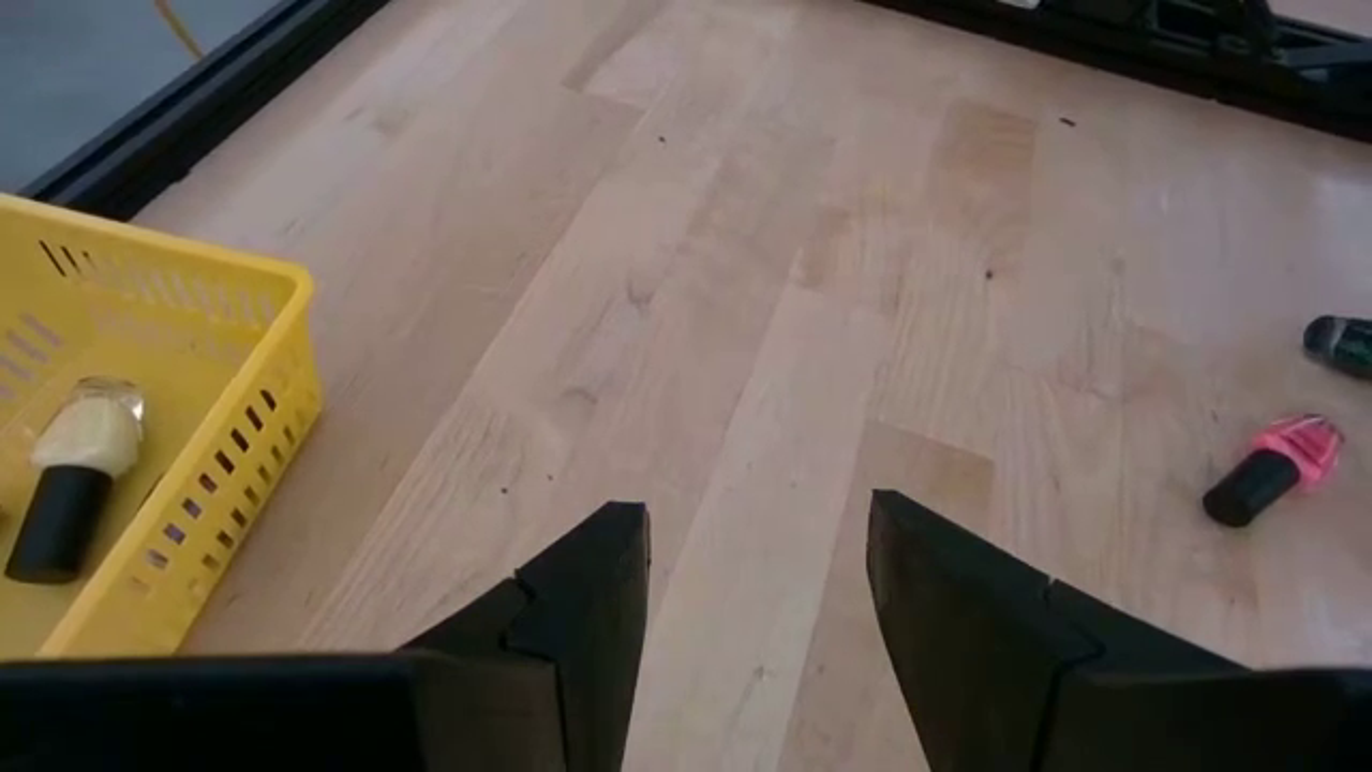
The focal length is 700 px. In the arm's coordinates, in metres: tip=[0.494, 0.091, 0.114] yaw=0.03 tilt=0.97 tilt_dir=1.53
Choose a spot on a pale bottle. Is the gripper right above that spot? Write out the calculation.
Pale bottle: pixel (78, 464)
Spot straight below the gripper: (688, 685)
Offset right in the image ≈ -0.182 m
Offset up in the image ≈ 0.050 m
Image right, in the arm's axes = (cos(yaw), sin(yaw)) = (cos(0.03), sin(0.03)) = (1.000, 0.030)
Image up, in the arm's axes = (-sin(yaw), cos(yaw)) = (-0.030, 1.000)
Move = offset right · image right + offset up · image up = -0.182 · (1.000, 0.030) + 0.050 · (-0.030, 1.000) = (-0.183, 0.045) m
Target = tip + move = (0.494, 0.091) + (-0.183, 0.045) = (0.311, 0.136) m
Distance to move = √((-0.183)² + 0.045²) = 0.188 m
Lined up (within 0.02 m)? 0.188 ≥ 0.02, so no
